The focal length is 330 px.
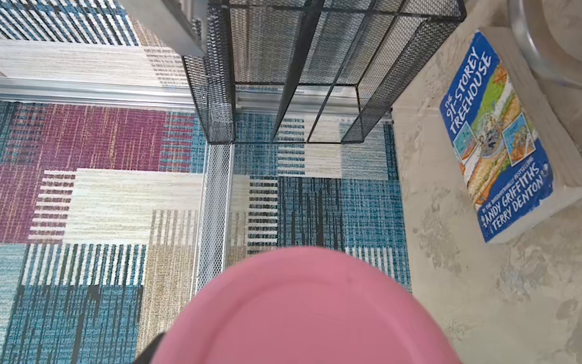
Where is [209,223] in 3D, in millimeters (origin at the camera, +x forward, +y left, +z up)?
(635, 156, -73)

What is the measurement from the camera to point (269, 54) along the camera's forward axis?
586mm

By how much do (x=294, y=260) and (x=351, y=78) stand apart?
2.054ft

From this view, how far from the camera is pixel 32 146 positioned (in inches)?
26.40

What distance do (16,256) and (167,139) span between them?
1.097ft

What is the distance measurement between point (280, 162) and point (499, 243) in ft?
1.459

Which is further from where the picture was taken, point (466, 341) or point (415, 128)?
point (415, 128)

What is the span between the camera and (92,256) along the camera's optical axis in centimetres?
63.2

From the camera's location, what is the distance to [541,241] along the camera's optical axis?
0.336 metres

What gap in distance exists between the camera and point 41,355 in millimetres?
583

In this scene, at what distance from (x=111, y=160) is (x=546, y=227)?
0.727m

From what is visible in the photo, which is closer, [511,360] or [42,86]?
[511,360]

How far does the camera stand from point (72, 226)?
25.24 inches

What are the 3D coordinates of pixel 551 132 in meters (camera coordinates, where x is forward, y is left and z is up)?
(0.299, -0.241, 0.044)

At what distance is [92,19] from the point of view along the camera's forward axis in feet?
1.681

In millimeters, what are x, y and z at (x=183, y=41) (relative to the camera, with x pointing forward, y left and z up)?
(119, 40, 49)

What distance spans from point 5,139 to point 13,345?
37.0 centimetres

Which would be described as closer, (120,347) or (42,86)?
(120,347)

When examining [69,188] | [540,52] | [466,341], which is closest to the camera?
[540,52]

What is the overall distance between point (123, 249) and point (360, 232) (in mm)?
475

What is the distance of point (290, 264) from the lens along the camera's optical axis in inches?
2.79

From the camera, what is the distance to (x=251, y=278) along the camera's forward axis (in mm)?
69

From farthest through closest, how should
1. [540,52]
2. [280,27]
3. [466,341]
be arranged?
1. [280,27]
2. [466,341]
3. [540,52]
